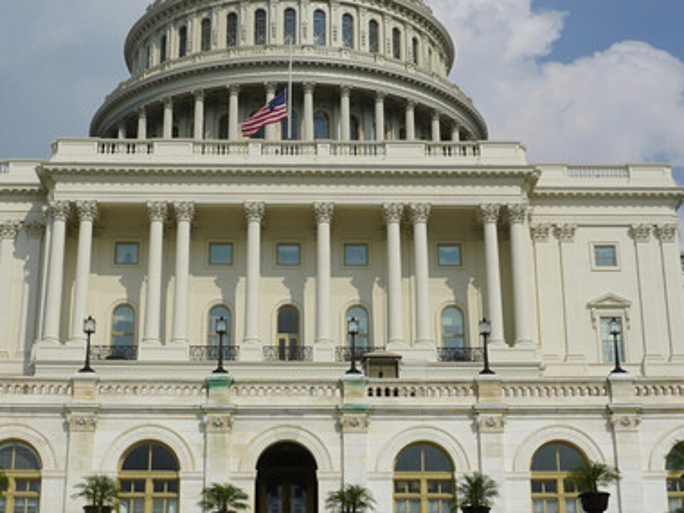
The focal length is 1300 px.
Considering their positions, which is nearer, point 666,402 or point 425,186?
point 666,402

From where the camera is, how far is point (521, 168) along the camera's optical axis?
72.9m

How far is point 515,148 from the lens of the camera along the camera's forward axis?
7491 centimetres

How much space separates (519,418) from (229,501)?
10952 mm

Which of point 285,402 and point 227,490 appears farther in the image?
point 285,402

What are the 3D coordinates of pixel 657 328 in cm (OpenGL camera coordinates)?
(1759, -398, -7313)

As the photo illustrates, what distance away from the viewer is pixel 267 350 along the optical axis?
7030 cm

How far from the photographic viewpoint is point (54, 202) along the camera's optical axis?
71282 millimetres

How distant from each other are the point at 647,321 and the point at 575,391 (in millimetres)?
31764

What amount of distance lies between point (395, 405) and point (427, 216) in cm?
3104

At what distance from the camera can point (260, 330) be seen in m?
71.2

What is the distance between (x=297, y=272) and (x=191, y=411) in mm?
32153

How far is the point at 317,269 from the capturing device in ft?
235

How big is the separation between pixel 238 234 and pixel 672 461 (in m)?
36.9

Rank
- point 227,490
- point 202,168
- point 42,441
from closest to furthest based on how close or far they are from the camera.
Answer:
point 227,490 < point 42,441 < point 202,168

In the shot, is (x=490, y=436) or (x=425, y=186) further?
(x=425, y=186)

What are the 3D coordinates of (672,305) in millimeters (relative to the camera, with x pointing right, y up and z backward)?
(18516, -2692, -73552)

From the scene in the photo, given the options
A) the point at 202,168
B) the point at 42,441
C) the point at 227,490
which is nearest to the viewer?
the point at 227,490

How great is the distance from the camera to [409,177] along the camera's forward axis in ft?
239

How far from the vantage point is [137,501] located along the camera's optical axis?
41427 mm

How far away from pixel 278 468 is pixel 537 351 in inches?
1042

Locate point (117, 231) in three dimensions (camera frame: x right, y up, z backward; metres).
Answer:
(-12.83, 1.44, -73.97)

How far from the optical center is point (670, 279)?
2924 inches
